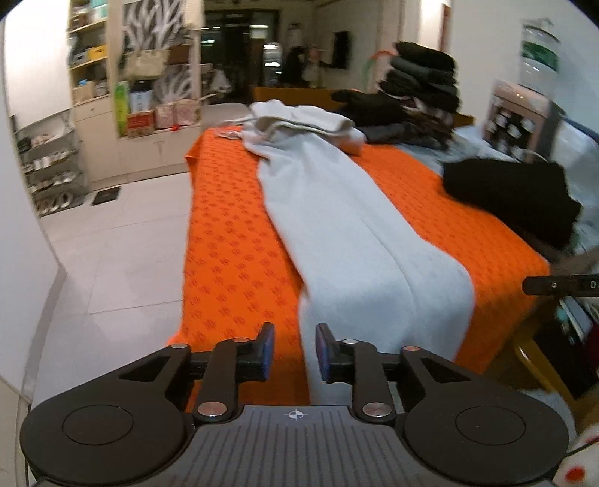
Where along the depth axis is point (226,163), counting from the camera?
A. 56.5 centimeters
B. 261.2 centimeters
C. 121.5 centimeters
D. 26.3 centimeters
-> A
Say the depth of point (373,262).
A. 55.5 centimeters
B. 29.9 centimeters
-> B
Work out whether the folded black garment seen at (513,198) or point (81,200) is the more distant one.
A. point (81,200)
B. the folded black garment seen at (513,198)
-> A
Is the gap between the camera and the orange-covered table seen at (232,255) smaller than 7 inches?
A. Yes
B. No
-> B
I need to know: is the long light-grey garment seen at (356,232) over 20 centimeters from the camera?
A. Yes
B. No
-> A
